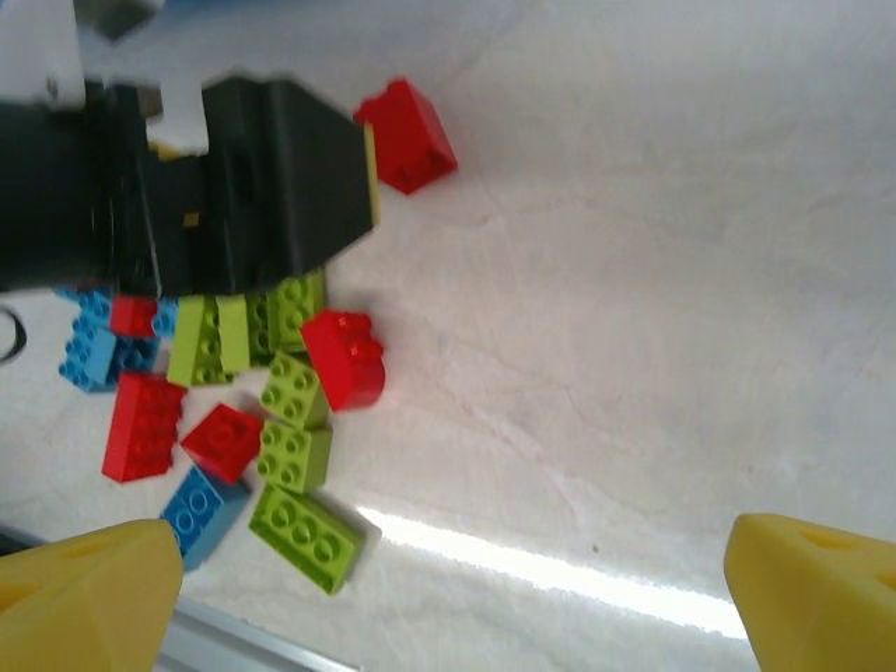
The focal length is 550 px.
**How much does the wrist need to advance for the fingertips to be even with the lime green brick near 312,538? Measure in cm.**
14.4 cm.

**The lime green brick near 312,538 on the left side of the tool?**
Yes.

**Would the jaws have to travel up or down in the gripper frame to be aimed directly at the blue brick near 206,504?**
Down.

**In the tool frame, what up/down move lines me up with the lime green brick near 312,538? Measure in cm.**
15.0 cm down.

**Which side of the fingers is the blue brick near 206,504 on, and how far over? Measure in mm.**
133 mm left.

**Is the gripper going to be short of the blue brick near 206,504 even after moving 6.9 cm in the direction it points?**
Yes.

